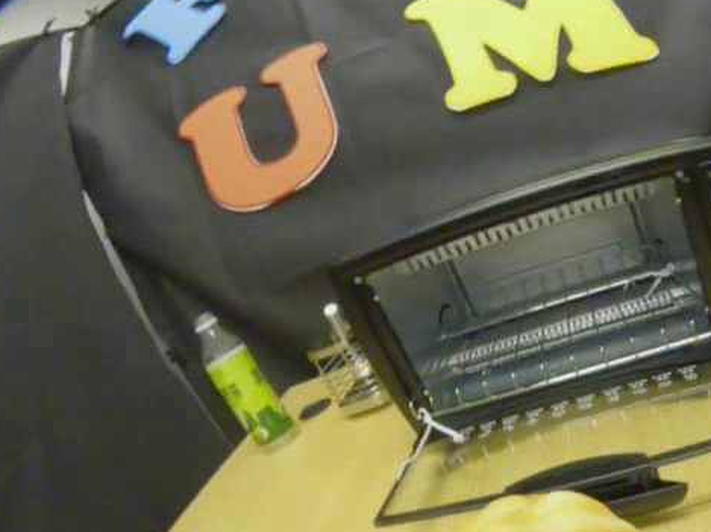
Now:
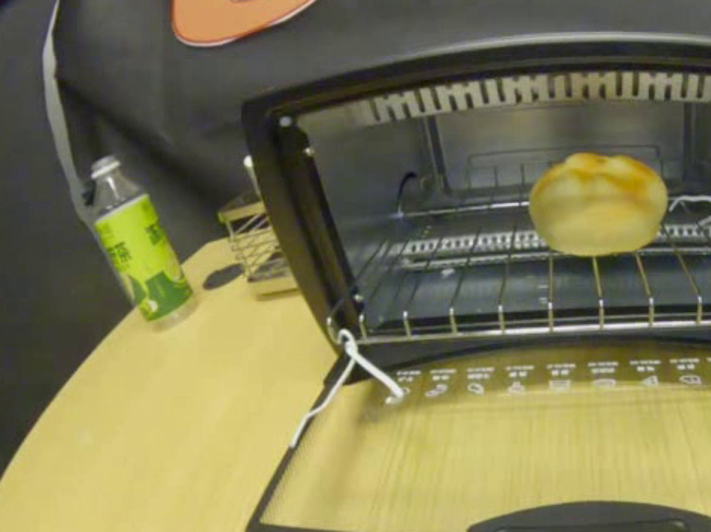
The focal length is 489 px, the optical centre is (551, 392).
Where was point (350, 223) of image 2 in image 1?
[413, 346]
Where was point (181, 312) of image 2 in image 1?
[286, 438]
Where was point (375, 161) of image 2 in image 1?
[419, 298]
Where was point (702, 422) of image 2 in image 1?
[665, 421]
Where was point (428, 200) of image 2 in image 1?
[462, 323]
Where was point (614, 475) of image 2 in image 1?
hidden
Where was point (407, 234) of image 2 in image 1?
[451, 349]
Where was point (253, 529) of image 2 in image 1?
[381, 514]
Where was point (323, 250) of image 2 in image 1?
[398, 360]
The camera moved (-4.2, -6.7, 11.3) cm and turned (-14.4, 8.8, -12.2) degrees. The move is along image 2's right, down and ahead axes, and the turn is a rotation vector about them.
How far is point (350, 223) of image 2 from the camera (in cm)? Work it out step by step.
In image 1: (413, 346)
Lens distortion: too large to triangulate
Estimated depth ≈ 23.5 cm
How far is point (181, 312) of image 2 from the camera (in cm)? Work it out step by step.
In image 1: (286, 438)
Lens distortion: too large to triangulate
Estimated depth ≈ 36.5 cm
